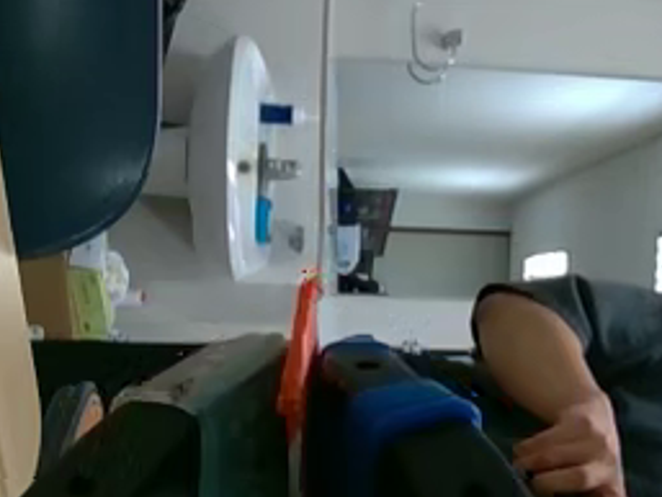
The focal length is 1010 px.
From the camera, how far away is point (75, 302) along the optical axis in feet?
7.15

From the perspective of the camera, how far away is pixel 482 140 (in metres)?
3.04

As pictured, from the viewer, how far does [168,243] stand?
264.1 centimetres

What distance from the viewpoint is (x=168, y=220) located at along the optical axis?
2646 millimetres

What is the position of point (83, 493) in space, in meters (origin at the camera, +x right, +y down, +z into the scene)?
(-0.022, 0.022, 0.092)

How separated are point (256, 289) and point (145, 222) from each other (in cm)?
33.2

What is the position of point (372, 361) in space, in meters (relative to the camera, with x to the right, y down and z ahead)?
(0.005, 0.014, 0.120)

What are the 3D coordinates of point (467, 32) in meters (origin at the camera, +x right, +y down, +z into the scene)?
(0.371, -0.579, 2.770)

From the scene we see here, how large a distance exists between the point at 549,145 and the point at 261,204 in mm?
919

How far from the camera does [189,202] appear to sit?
2607 mm

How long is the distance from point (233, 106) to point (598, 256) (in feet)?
4.22

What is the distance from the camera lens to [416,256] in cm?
316.4

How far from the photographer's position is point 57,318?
2082 millimetres

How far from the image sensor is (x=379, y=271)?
3.16m

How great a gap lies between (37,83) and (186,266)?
2081 mm

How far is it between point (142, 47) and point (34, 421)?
0.773ft

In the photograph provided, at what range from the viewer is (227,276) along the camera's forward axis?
2.58m
